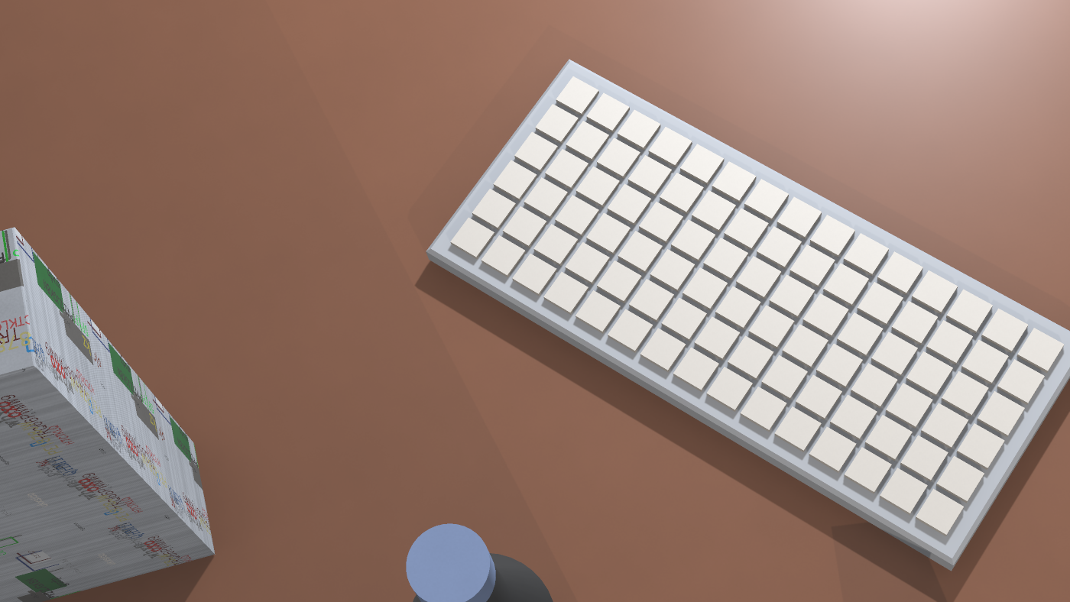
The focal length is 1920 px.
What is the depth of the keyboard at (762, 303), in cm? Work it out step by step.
Physical size ~ 30.0 cm
Edges: (502, 148), (1020, 457)
Apparent size = sqrt((1020 - 502)**2 + (457 - 148)**2) = 603 px
Distance = focal length * physical size / apparent size = 1920 * 30.0 / 603 = 95.5 cm
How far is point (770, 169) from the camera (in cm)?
96.6
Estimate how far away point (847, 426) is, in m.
0.906
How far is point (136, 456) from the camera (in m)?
0.820
